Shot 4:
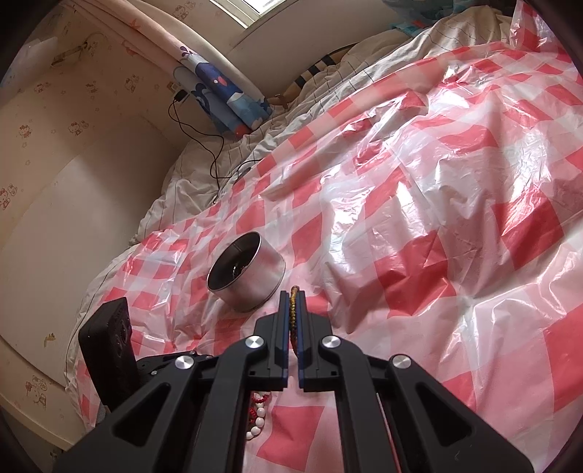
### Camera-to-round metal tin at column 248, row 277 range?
24.9cm

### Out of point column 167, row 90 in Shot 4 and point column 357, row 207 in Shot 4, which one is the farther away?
point column 167, row 90 in Shot 4

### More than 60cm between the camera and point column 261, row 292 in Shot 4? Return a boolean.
false

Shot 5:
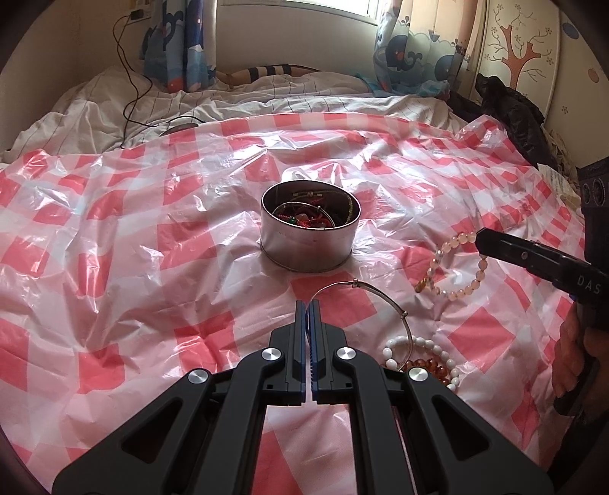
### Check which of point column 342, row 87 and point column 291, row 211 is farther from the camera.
point column 342, row 87

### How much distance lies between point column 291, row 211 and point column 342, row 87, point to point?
81.9cm

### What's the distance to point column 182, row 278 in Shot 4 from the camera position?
46.2cm

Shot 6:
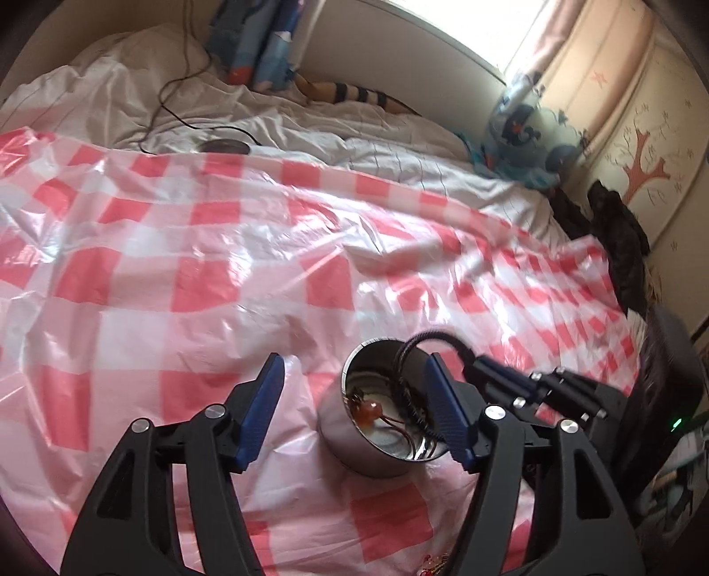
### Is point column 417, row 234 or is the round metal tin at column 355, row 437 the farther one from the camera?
point column 417, row 234

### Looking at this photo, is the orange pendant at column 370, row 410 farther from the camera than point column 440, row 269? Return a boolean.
false

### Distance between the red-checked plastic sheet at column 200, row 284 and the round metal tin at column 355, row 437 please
16.4cm

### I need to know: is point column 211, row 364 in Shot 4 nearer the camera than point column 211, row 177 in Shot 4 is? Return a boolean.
true

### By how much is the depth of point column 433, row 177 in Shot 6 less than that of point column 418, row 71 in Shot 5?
34.4cm

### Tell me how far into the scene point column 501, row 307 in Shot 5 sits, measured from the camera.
17.9cm

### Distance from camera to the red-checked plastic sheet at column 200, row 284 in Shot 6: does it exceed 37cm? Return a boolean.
false

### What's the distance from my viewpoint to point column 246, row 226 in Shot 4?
38.4cm

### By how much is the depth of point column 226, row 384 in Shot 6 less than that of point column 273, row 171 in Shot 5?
16.0cm

